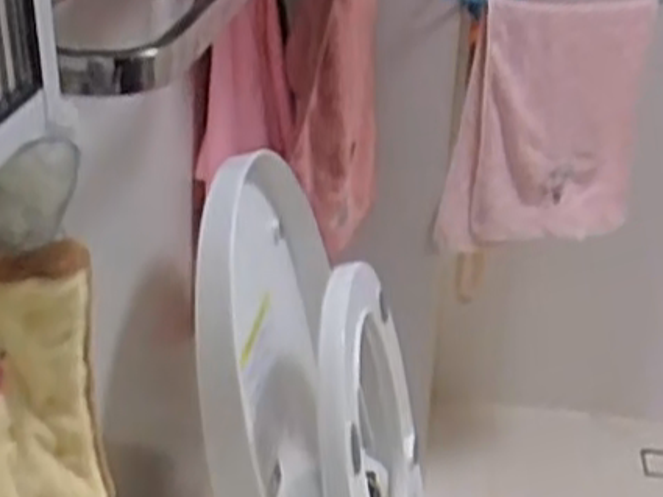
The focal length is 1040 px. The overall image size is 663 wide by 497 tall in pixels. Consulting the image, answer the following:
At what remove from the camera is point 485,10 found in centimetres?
139.4

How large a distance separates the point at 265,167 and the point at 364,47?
12.81 inches

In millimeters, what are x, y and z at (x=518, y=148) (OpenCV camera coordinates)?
(274, -146, 1502)

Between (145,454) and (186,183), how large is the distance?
0.377 m

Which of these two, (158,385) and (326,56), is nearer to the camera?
(326,56)

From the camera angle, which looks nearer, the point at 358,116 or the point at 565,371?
the point at 358,116

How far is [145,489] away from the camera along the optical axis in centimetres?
135.2

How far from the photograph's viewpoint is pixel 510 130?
4.866ft

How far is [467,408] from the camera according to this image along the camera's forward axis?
2.150 metres

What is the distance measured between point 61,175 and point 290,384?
0.562 metres

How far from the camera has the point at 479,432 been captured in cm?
218.9

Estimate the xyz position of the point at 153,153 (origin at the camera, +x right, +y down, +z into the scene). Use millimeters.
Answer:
(-183, -98, 1078)

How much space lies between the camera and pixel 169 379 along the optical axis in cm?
126.8

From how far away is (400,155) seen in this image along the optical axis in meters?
1.414

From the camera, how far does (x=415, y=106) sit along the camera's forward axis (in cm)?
140.6

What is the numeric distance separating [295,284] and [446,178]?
450 millimetres

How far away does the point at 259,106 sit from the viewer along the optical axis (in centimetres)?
111.1

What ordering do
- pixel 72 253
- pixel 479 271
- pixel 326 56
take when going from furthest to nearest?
pixel 479 271 → pixel 326 56 → pixel 72 253

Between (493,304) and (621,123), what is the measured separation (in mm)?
555

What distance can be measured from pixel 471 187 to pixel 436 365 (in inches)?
24.00

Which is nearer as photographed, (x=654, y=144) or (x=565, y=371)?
(x=654, y=144)

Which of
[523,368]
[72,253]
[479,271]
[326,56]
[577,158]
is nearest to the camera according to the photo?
[72,253]

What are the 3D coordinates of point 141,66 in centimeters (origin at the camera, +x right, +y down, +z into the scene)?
(-9.1, -8.8, 50.2)
